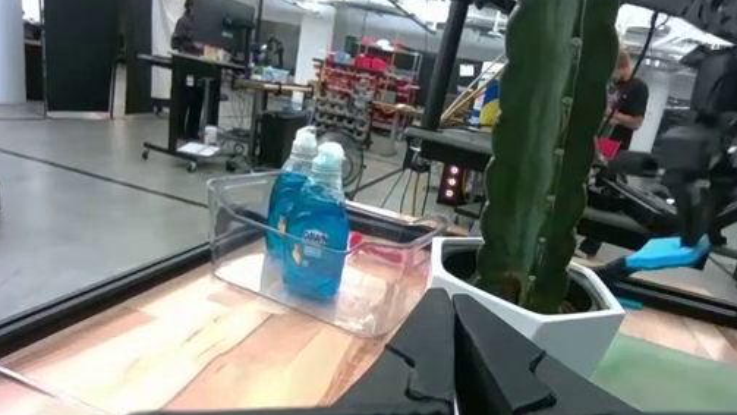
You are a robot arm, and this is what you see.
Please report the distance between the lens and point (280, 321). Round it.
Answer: 45 cm
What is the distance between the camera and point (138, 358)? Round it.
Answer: 38 cm
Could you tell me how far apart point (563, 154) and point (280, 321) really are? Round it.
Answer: 30 cm
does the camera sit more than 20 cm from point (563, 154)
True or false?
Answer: true
